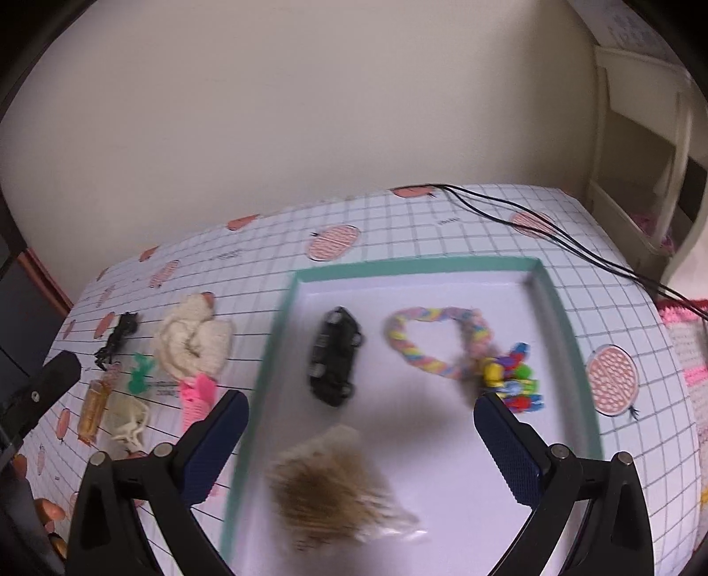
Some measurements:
Check: the spot at pixel <428, 245> nearer than 500 mm to camera? Reply YES or NO.

YES

Could you estimate how much farther the spot at pixel <537, 262> is from the camera than the spot at pixel <244, 521>, in millimetres? A rough figure will do. Tell me briefly.

by 69 mm

Let me know how far beyond the spot at pixel <398, 357> the spot at pixel <189, 185> sits along the viewing direction. I need it in millimetres. A rough figure will do. Tell me briefly.

The spot at pixel <189, 185> sits 216 mm further back.

Is it the case that the spot at pixel <361, 439> is closer to the camera than the spot at pixel <255, 286>? Reply YES or NO.

YES

I'm wondering how far the spot at pixel <361, 439> is from the spot at pixel <244, 521>. I need it in millimetres. A rough figure will do. Tell me briefly.

106 mm

